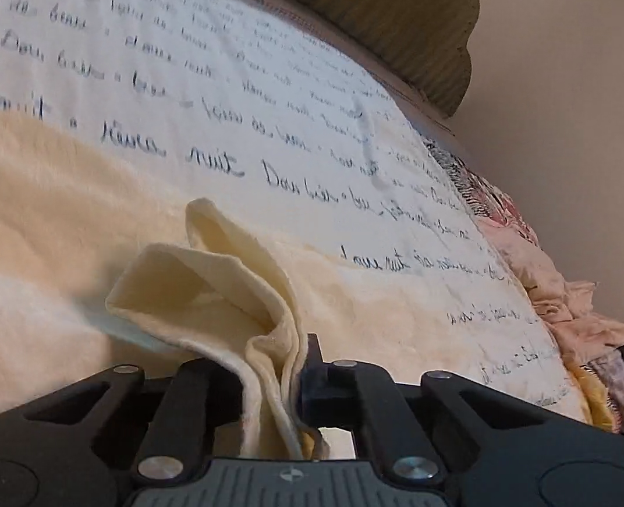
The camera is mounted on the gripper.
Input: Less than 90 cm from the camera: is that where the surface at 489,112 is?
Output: No
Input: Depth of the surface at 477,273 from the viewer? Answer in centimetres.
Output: 50.6 cm
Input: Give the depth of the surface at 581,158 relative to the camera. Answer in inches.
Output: 68.5 in
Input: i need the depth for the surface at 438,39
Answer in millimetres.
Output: 1735 mm
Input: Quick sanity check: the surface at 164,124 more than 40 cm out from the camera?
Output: No
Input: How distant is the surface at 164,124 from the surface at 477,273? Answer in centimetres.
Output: 40.5 cm
